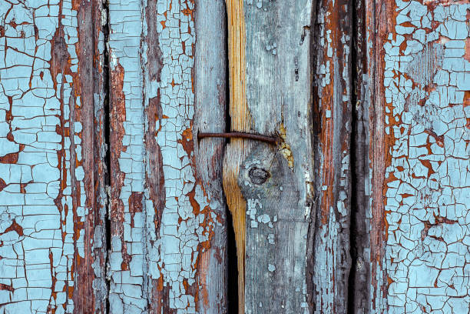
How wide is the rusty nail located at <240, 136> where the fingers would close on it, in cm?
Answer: around 0.5 centimeters
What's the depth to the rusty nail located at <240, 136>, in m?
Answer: around 0.431 meters
